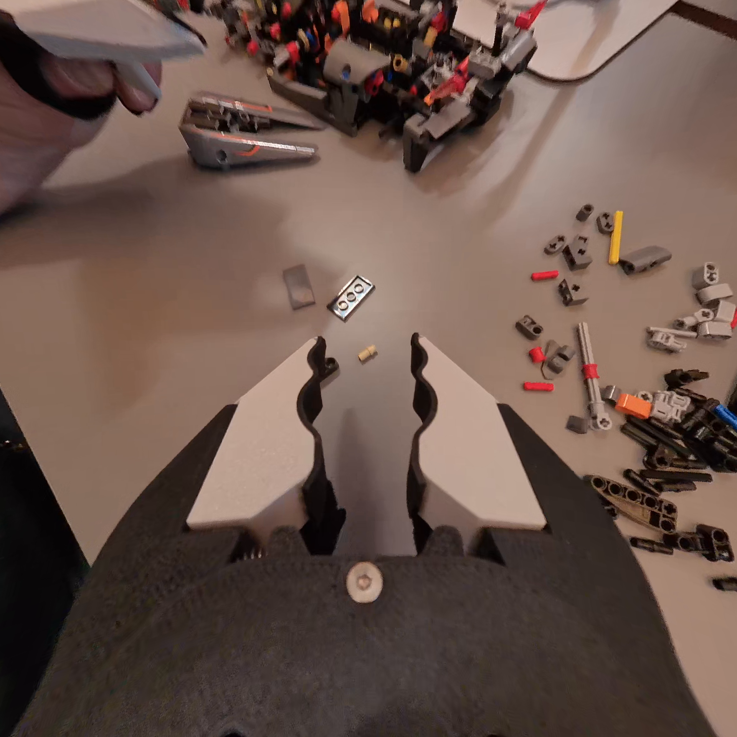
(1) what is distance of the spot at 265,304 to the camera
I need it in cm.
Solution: ~21.4 centimeters
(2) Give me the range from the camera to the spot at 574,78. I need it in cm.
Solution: ~24.2 centimeters
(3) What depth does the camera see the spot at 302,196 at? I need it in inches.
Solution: ~9.4 inches
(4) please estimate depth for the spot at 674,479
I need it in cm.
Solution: ~15.7 centimeters
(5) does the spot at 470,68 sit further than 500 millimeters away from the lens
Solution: no
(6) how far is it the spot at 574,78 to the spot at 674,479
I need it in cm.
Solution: ~29.6 centimeters
